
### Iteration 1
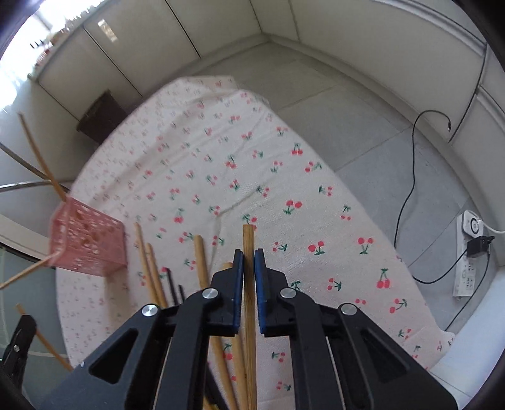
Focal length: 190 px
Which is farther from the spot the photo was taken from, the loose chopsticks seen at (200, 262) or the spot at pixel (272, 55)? spot at pixel (272, 55)
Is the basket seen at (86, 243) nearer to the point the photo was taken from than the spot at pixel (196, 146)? Yep
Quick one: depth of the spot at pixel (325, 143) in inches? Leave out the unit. 19.4
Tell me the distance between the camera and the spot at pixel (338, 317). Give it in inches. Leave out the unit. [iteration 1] 2.4

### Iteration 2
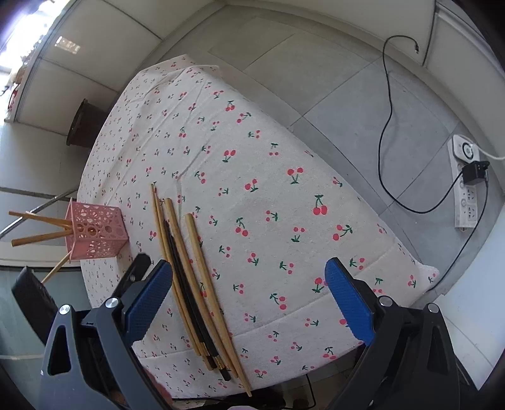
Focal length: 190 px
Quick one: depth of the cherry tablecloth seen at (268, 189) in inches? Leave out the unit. 7.0
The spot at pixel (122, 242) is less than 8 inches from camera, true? Nope
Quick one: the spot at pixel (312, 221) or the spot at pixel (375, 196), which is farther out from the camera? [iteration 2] spot at pixel (375, 196)

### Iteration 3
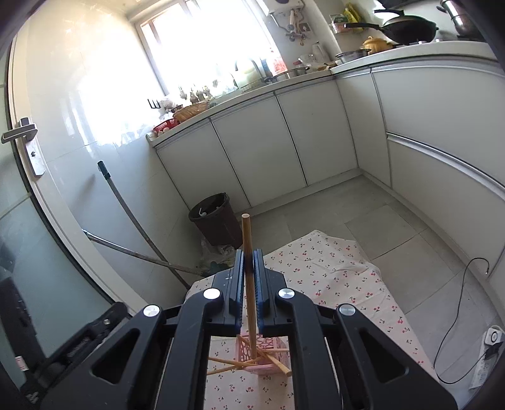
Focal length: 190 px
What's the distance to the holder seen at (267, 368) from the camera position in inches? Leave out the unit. 9.7
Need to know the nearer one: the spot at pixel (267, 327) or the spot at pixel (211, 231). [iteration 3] spot at pixel (267, 327)

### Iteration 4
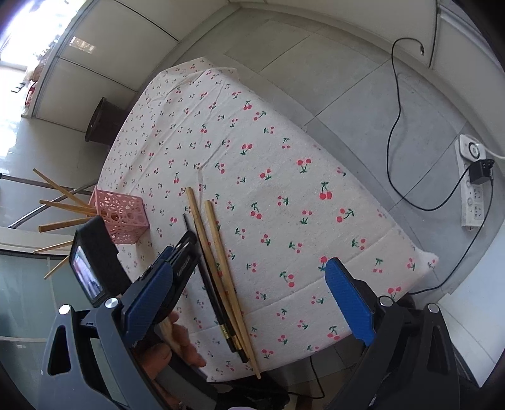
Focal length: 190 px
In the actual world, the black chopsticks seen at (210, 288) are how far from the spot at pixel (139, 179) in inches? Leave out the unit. 10.5
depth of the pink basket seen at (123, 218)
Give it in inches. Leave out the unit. 10.8

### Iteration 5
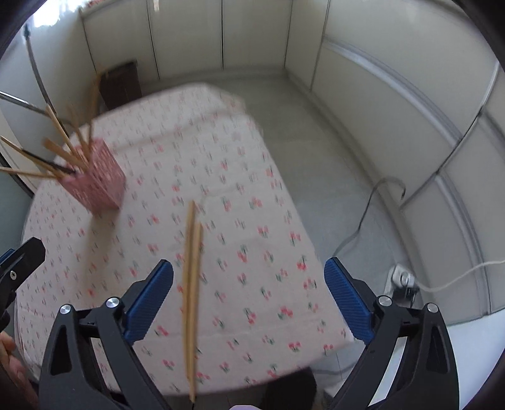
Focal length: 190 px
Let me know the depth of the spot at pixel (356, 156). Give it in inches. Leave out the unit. 27.8
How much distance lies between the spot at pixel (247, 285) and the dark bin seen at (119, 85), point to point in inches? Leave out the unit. 40.5
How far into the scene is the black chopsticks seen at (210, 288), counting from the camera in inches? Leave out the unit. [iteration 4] 8.9

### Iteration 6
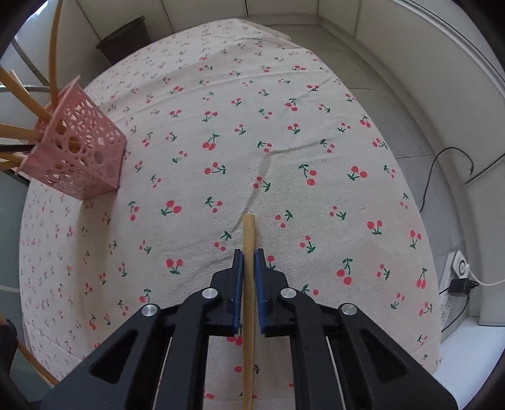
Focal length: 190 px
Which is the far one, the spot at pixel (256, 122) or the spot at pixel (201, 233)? spot at pixel (256, 122)
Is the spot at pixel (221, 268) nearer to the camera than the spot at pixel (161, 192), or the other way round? spot at pixel (221, 268)
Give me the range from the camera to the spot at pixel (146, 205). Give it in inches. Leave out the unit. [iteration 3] 34.1
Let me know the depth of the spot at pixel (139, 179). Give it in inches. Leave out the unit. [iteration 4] 13.7
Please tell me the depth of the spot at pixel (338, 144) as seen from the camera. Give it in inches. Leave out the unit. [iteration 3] 43.8
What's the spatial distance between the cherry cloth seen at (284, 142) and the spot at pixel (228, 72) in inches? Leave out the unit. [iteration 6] 5.0
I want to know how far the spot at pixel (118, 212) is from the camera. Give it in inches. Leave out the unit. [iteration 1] 10.2
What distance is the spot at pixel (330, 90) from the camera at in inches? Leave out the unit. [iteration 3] 37.0
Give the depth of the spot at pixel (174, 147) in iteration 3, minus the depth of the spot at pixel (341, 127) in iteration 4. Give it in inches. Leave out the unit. 26.7
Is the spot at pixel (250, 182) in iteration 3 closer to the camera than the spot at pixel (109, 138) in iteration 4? Nope
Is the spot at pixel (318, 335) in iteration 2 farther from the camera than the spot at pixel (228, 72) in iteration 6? Nope
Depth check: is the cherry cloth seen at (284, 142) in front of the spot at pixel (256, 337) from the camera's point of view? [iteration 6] Nope
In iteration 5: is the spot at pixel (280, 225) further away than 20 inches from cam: Nope
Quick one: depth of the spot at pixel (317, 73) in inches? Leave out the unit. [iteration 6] 7.1
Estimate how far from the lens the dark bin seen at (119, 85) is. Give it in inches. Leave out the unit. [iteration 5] 25.4
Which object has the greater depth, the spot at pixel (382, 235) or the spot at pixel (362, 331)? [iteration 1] spot at pixel (382, 235)
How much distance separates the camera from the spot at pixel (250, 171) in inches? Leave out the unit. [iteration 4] 8.6
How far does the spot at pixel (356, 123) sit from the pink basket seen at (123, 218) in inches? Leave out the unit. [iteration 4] 21.2
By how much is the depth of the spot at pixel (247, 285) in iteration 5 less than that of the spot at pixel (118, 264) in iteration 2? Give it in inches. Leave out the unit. 2.6
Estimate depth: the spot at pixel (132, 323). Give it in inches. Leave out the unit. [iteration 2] 2.4
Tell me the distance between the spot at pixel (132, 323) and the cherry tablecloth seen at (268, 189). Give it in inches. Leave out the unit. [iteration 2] 5.9
